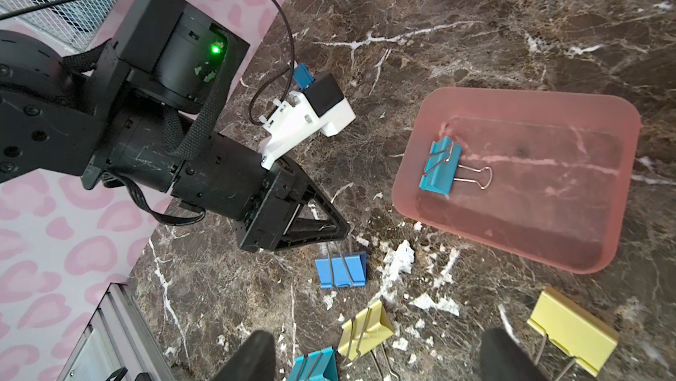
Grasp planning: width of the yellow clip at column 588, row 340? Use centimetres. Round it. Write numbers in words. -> three centimetres
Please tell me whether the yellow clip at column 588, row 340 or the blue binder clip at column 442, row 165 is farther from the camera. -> the blue binder clip
